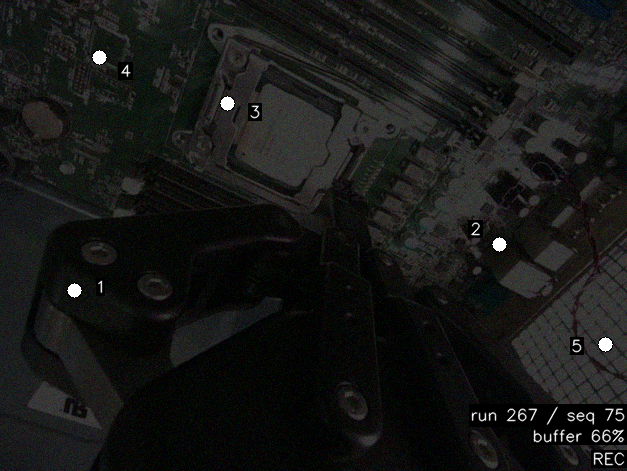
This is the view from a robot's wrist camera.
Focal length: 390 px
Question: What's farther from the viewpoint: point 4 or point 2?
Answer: point 2

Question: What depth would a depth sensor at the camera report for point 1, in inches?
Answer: 2.6

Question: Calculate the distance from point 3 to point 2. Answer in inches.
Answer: 6.7

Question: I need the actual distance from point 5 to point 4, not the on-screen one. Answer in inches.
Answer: 10.6

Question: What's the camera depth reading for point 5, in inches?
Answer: 6.7

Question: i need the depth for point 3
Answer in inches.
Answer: 7.4

